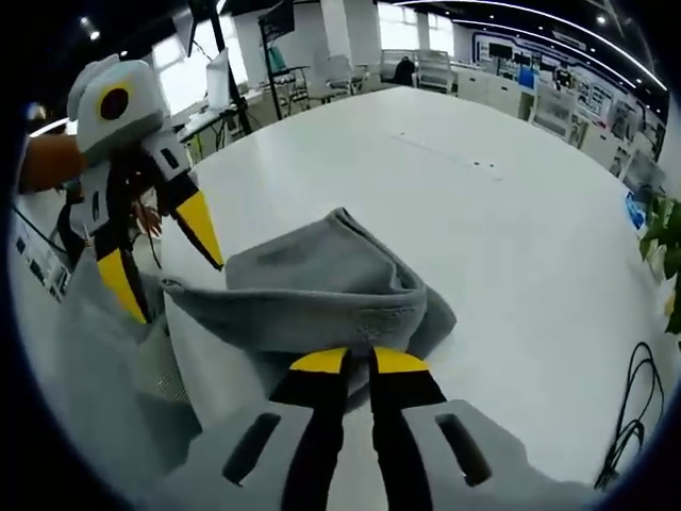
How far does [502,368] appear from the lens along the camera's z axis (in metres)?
0.159

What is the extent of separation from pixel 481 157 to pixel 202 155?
9.806ft

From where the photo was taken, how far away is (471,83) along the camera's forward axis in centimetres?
178.2

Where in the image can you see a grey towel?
[320,282]

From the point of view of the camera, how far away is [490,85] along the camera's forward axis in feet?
5.322

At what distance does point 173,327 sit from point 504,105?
113.34 inches

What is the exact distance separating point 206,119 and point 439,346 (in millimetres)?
947

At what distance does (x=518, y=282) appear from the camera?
0.702ft

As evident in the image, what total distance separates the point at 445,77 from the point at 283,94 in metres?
1.885

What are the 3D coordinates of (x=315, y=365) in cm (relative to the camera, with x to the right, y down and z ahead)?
(-1.6, 5.0, 8.6)

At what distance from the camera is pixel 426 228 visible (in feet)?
0.938

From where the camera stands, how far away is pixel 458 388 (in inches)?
6.26

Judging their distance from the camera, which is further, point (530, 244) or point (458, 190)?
point (458, 190)

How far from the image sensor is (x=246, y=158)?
52.9cm

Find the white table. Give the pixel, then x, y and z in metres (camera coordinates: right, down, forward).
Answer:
(479, 213), at (0.187, -0.052, 0.292)

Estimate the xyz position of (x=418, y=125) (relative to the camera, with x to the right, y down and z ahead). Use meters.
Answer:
(0.182, -0.338, 0.532)

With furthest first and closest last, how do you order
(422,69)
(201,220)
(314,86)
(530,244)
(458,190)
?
(314,86), (422,69), (458,190), (530,244), (201,220)

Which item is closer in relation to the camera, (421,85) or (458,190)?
(458,190)

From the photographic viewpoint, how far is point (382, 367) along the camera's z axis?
0.281ft
